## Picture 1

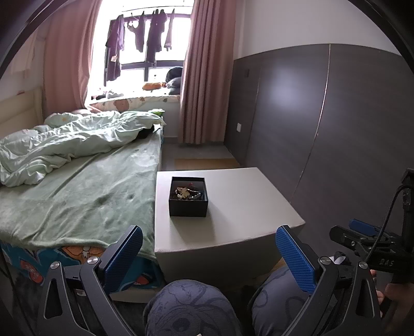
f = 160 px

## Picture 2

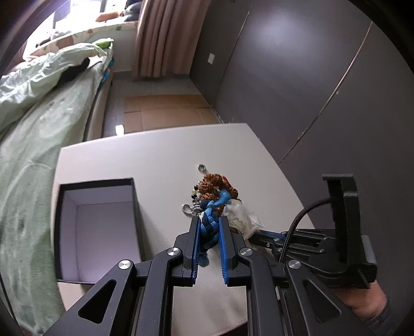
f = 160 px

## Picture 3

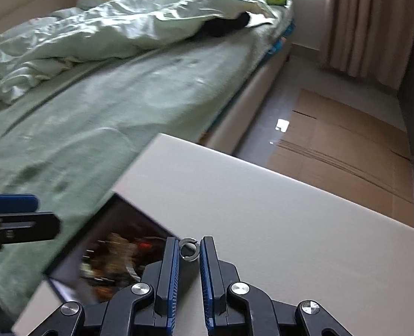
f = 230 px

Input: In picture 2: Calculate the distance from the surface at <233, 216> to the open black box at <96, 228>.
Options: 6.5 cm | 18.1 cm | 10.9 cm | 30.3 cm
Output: 18.1 cm
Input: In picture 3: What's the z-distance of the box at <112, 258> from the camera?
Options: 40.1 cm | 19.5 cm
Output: 19.5 cm
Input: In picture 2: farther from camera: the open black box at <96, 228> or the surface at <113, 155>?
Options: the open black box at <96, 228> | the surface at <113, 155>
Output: the surface at <113, 155>
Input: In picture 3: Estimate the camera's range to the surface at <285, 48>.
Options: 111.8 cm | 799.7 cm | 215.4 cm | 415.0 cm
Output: 111.8 cm
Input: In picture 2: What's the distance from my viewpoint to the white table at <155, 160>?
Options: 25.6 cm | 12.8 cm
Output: 25.6 cm
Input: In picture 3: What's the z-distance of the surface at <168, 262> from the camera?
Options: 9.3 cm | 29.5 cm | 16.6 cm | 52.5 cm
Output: 9.3 cm
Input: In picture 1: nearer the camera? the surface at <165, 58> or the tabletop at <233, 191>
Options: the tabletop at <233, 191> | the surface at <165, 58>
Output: the tabletop at <233, 191>
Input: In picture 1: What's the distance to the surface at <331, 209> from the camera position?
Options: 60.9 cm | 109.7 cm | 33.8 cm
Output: 60.9 cm
